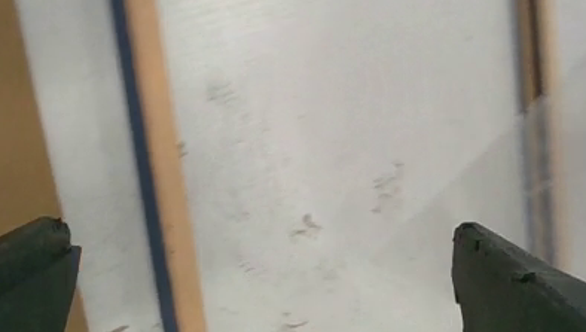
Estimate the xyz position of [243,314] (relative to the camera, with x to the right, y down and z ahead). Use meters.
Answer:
(-0.028, 0.082, 0.355)

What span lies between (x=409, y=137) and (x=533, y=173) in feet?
0.478

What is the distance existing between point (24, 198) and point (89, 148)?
0.037 metres

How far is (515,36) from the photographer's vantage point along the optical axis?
1.599ft

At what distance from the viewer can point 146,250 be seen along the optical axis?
316 mm

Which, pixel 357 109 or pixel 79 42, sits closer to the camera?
pixel 79 42

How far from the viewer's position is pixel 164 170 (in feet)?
1.023

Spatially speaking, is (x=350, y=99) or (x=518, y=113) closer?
(x=350, y=99)

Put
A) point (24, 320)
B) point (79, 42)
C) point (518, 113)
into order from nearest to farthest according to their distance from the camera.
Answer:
1. point (24, 320)
2. point (79, 42)
3. point (518, 113)

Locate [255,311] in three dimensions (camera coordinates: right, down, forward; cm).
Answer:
(-2.1, 8.1, 35.9)

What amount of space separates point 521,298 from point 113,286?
0.239 metres

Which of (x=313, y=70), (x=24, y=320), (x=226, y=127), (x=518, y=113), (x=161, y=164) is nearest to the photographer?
(x=24, y=320)

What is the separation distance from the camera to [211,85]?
0.332 meters

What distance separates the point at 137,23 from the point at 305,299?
18.7 centimetres

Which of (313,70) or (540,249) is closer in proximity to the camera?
(313,70)

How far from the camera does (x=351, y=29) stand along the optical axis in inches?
15.26

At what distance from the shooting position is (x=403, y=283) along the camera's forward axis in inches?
16.98

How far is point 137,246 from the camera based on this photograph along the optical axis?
313 millimetres

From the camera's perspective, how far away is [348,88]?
1.279ft

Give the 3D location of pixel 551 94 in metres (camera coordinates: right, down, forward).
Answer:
(0.208, -0.058, 0.520)

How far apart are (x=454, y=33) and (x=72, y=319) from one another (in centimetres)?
30.7

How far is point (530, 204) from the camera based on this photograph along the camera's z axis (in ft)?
1.684

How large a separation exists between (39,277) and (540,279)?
9.2 cm
